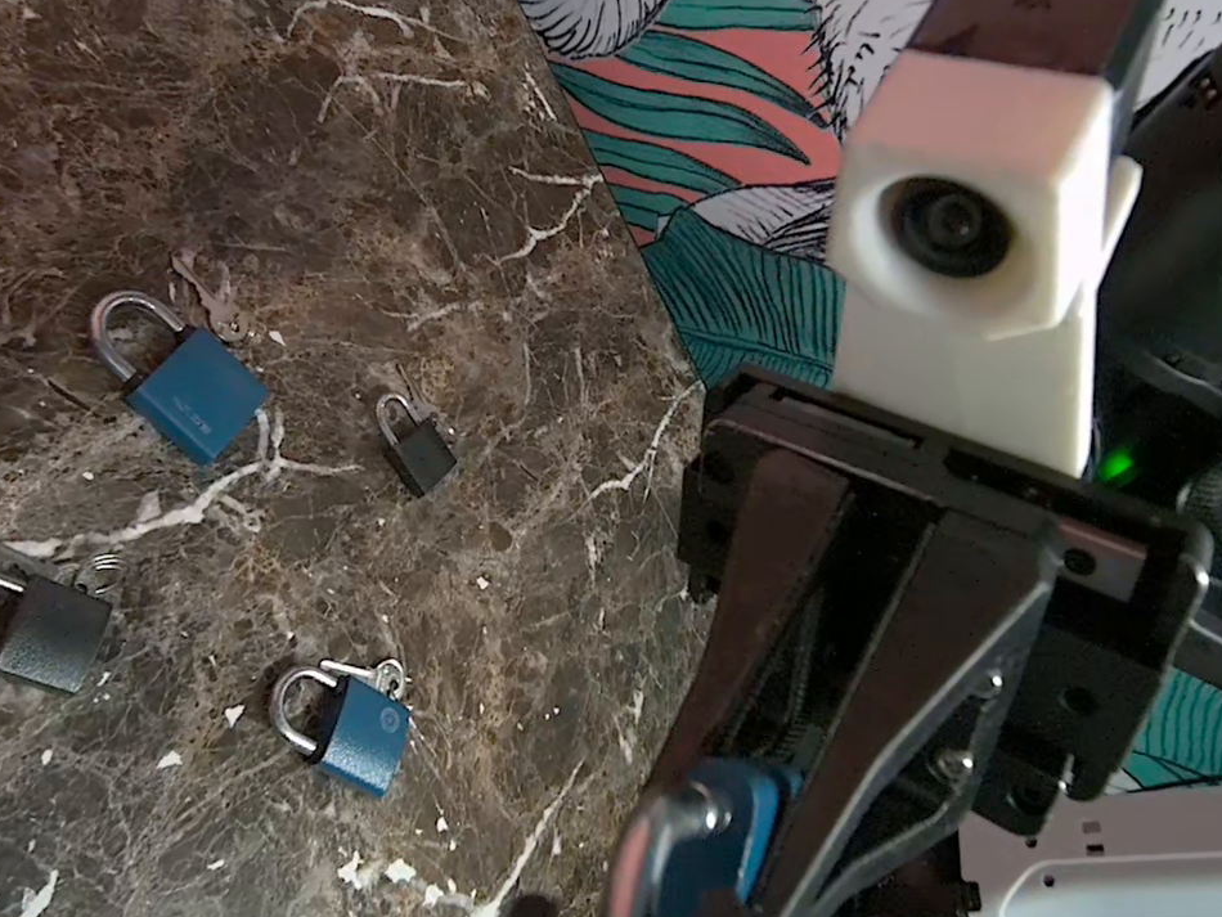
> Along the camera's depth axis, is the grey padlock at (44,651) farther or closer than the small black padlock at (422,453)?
Closer
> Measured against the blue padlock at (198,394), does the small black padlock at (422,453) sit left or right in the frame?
Right
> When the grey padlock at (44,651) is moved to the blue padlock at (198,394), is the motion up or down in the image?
Up
